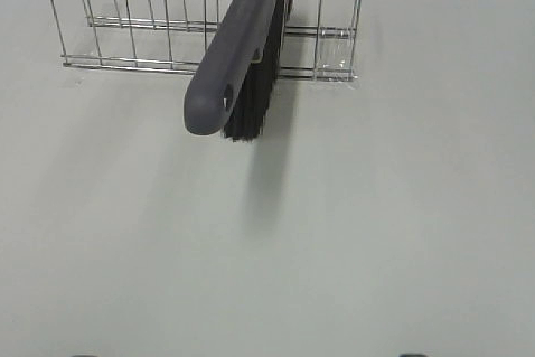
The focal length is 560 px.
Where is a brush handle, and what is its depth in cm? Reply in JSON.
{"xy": [238, 41], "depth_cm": 38.8}
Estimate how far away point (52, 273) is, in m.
0.419
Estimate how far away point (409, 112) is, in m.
0.535
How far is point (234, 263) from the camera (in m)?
0.425
